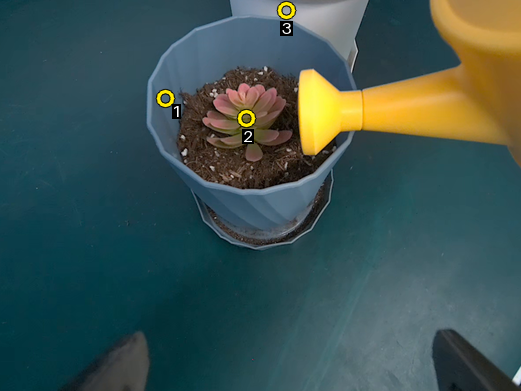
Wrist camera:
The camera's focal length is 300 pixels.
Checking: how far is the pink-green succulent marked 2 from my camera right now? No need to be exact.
21 centimeters.
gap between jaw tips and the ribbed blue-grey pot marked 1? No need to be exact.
17 centimeters.
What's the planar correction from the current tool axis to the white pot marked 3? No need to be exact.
0 centimeters to the left, 8 centimeters up.
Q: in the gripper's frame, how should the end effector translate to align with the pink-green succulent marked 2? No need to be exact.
3 centimeters to the left, 2 centimeters up.
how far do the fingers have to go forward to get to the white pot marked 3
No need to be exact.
20 centimeters.
